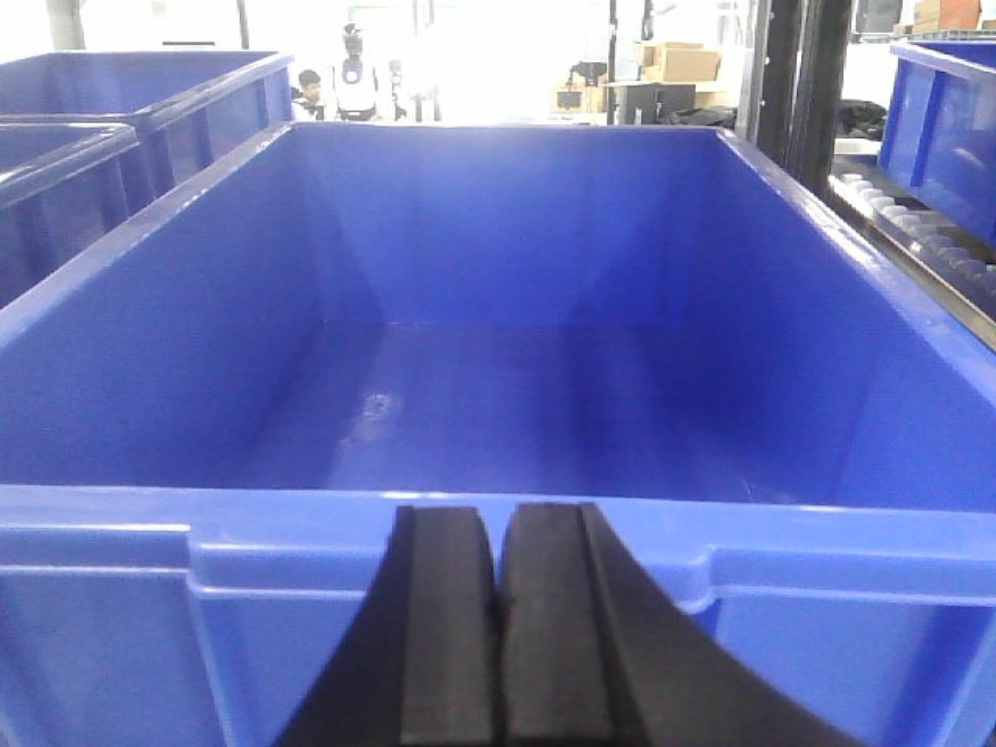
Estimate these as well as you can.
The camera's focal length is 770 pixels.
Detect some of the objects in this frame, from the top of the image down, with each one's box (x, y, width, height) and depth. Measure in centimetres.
1. blue plastic bin: [879, 42, 117, 204], 91.4 cm
2. blue plastic bin: [0, 50, 291, 157], 71.2 cm
3. blue plastic bin: [0, 123, 996, 624], 44.4 cm
4. blue plastic bin: [0, 124, 149, 183], 52.4 cm

